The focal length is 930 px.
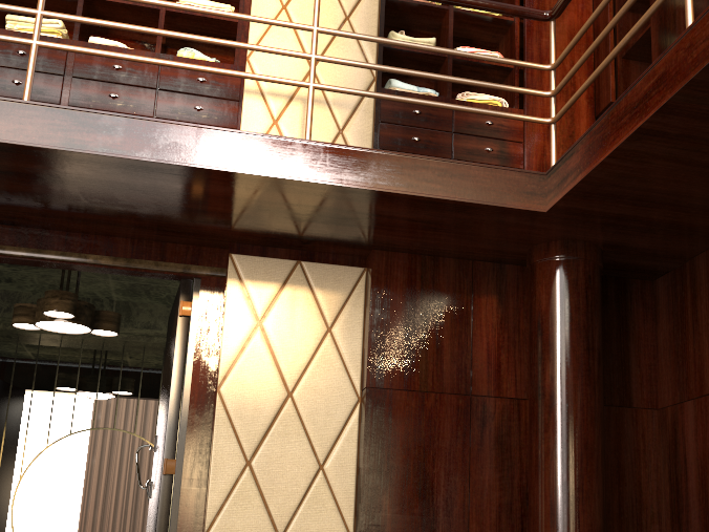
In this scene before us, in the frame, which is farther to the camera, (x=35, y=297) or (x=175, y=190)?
(x=35, y=297)

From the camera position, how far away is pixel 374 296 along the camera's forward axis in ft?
13.1

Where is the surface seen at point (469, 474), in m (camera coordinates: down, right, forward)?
(0.88, 0.48, 3.86)

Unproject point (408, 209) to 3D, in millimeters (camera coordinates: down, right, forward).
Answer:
(-217, 209, 3591)

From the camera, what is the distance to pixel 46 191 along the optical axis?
11.9 ft

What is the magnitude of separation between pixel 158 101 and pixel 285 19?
71 centimetres

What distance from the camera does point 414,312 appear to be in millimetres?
4014

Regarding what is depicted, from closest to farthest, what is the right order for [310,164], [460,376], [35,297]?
[310,164]
[460,376]
[35,297]

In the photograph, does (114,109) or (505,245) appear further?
(114,109)

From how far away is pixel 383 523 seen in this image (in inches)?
146

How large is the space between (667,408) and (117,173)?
98.1 inches

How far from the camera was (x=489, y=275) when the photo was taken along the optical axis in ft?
13.5

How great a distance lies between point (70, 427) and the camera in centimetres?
555

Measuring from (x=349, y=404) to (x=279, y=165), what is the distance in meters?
1.12

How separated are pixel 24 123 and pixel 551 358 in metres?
2.13

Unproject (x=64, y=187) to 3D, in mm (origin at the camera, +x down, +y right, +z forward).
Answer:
(-290, -1075, 3579)

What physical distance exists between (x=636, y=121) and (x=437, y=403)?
1564 millimetres

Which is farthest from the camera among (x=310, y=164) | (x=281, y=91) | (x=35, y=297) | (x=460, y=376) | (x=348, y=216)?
(x=35, y=297)

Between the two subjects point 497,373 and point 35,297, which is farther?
point 35,297

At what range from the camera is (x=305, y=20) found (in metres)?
4.42

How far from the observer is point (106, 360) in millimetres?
5696

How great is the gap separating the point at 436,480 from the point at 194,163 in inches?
63.3

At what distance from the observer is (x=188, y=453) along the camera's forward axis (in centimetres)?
389
